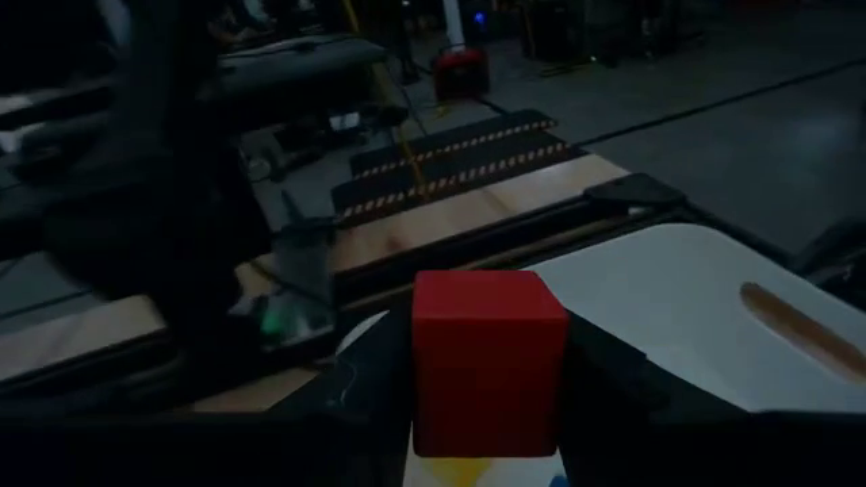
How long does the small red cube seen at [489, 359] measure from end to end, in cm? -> Somewhere around 3.9 cm.
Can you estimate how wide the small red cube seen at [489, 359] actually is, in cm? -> That'd be about 2.8 cm.
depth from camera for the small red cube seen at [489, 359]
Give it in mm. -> 82 mm or so.
